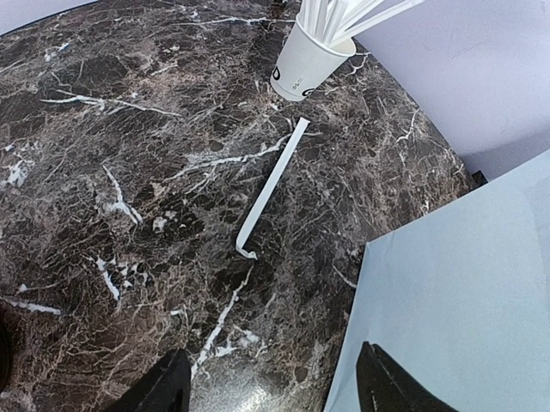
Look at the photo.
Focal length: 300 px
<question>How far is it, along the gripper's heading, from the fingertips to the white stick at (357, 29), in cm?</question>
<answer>about 32.7 centimetres</answer>
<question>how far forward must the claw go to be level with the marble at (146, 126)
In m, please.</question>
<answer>about 0.241 metres</answer>
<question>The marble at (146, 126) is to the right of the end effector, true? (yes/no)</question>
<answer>no</answer>
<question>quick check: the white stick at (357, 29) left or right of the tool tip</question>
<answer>right</answer>
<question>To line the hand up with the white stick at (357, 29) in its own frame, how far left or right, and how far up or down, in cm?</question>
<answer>right: 11.3 centimetres, up: 16.7 centimetres</answer>
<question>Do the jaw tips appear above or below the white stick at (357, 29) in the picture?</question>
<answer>below</answer>
